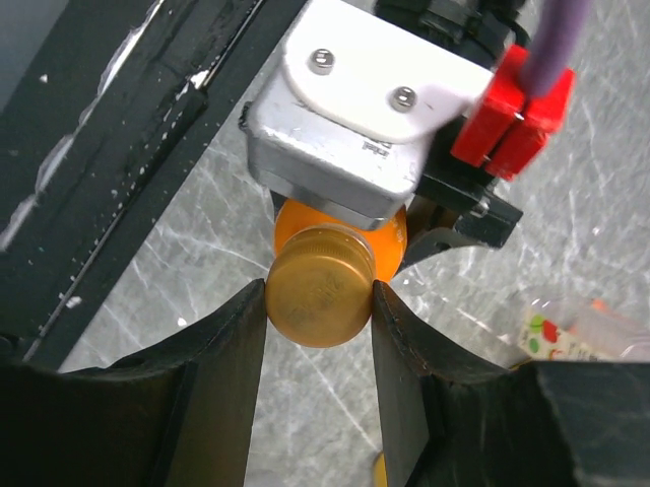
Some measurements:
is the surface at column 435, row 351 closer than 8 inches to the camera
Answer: yes
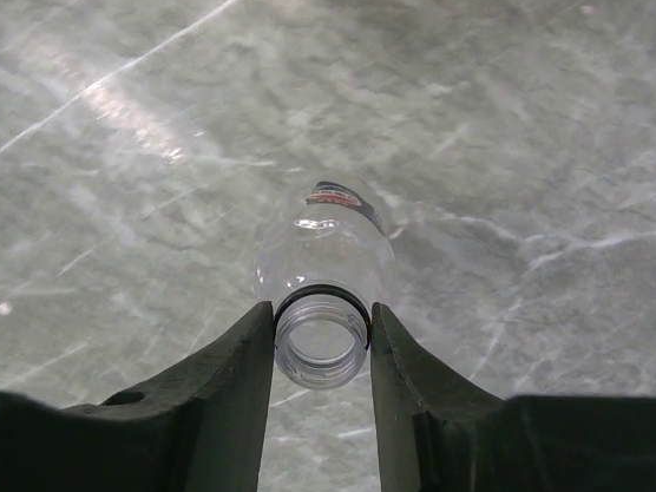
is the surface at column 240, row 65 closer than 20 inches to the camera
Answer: yes
